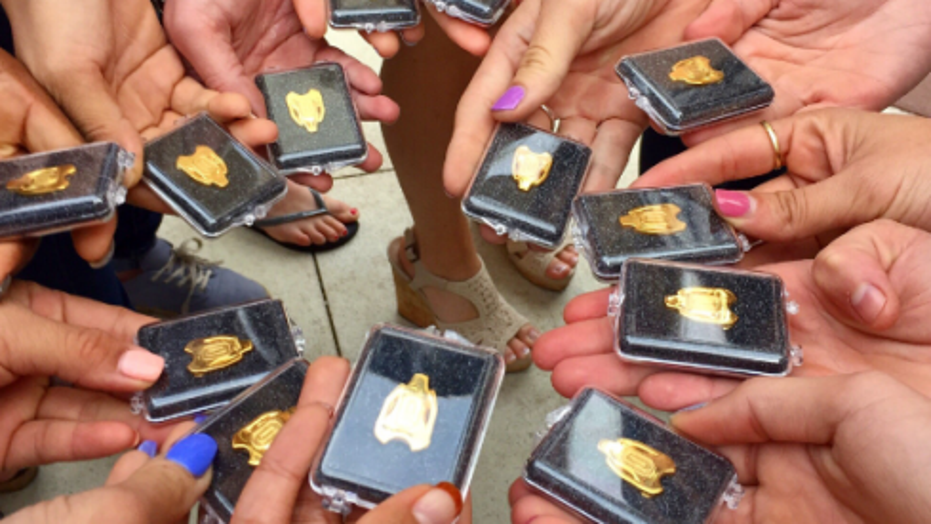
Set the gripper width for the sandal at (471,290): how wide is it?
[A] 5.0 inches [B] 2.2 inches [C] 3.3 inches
C

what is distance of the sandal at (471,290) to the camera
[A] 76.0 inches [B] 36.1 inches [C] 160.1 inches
B

